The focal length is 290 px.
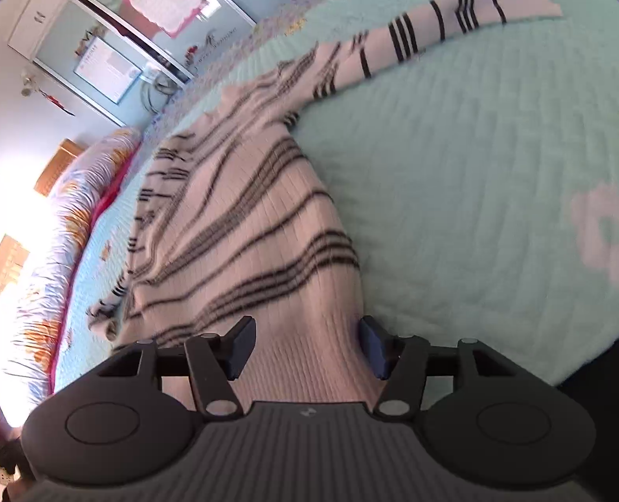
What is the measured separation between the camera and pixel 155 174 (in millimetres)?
448

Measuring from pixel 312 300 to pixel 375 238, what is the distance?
5.7 centimetres

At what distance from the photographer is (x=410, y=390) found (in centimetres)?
6.3

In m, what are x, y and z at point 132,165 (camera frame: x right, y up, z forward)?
(-0.911, 0.446, 1.269)

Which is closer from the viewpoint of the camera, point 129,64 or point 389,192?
point 389,192

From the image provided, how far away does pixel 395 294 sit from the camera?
14.8 centimetres

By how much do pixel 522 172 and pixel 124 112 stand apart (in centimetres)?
287.1

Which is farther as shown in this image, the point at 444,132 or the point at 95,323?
the point at 95,323

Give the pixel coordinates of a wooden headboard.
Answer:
(57, 164)

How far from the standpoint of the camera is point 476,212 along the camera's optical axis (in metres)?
0.136

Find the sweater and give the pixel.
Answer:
(246, 241)

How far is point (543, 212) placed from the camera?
0.110 m

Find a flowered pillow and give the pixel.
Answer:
(46, 249)

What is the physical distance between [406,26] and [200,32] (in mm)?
2289

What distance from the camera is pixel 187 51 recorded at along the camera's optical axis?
178.9 cm

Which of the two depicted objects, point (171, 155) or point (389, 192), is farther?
point (171, 155)

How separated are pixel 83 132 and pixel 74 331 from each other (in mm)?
1914

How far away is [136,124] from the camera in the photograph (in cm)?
215.6

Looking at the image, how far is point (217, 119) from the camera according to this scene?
0.475 m

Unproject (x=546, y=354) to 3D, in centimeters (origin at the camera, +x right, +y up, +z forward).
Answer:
(9.8, -4.3, 8.6)
